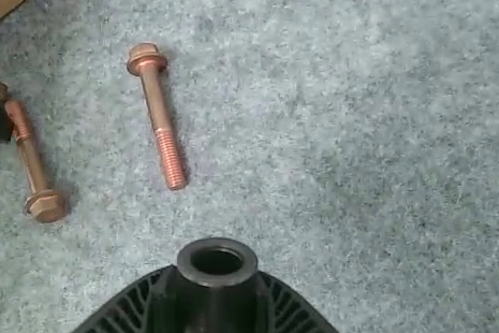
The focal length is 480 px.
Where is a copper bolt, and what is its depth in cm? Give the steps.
Position in the image: (148, 62)
Edge pixels: (140, 44), (185, 177)
Size in pixels = sqrt((185 - 140)**2 + (177 - 44)**2) = 140 px
True size ~ 7.0 cm
Depth = focal length * true size / size in pixels = 480 * 7.0 / 140 = 24.0 cm
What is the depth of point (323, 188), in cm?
22.1
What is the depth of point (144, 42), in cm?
26.1
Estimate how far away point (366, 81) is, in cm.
22.7
